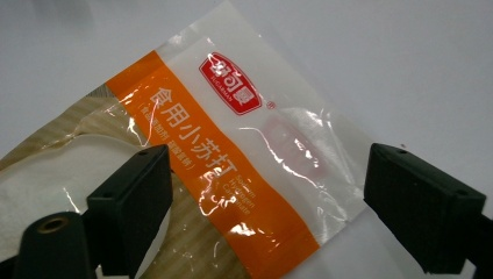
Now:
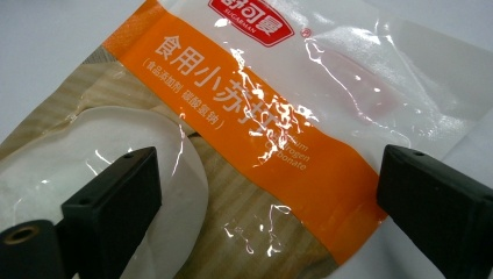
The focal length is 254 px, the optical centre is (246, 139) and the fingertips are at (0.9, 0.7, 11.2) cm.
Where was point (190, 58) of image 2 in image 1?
[178, 113]
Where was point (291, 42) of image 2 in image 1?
[258, 112]
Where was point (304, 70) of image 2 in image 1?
[264, 135]
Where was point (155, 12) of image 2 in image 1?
[154, 64]
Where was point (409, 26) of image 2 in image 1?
[342, 119]
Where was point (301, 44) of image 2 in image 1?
[265, 115]
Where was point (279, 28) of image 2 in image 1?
[251, 99]
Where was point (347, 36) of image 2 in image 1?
[300, 115]
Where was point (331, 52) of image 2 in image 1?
[287, 125]
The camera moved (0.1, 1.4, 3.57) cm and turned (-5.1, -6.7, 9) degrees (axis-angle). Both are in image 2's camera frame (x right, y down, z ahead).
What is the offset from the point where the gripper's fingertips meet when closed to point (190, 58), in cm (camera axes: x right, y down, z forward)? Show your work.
Match in image 1: (178, 113)
Lens distortion: small
Corrected for the turn = (178, 113) rotated by (5.1, 6.7, -9) degrees = (203, 99)
Shift in y = 99 - 58 = 41 px
Pixels from centre = 99 - 139 = -40 px
Depth = (focal length * move down - pixels from centre * move ahead) / shift = (254 * 1.4 - (-40) * 3.57) / 41 = (355.6 - (-142.8)) / 41 = 498.4 / 41 = 12.2 cm
Right of the camera = (x - centre x) * depth / focal length = (190 - 246) * 12.2 / 254 = -2.7 cm
Down from the camera = (y - centre y) * depth / focal length = (58 - 139) * 12.2 / 254 = -3.9 cm
From the fingertips = (right, down, depth) - fingertips = (-2.7, -3.9, 12.2) - (0.9, 0.7, 11.2) = (-3.6, -4.6, 1.0) cm
Would closing now pinch that exact spot? no
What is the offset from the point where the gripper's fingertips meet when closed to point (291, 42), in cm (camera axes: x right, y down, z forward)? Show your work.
Match in image 1: (258, 112)
Lens distortion: small
Corrected for the turn = (258, 112) rotated by (5.1, 6.7, -9) degrees = (282, 85)
Shift in y = 85 - 42 = 43 px
Pixels from centre = 85 - 139 = -54 px
Depth = (focal length * move down - pixels from centre * move ahead) / shift = (254 * 1.4 - (-54) * 3.57) / 43 = (355.6 - (-192.78)) / 43 = 548.38 / 43 = 12.8 cm
Right of the camera = (x - centre x) * depth / focal length = (291 - 246) * 12.8 / 254 = 2.3 cm
Down from the camera = (y - centre y) * depth / focal length = (42 - 139) * 12.8 / 254 = -4.9 cm
From the fingertips = (right, down, depth) - fingertips = (2.3, -4.9, 12.8) - (0.9, 0.7, 11.2) = (1.4, -5.6, 1.6) cm
Would closing now pinch that exact spot? no
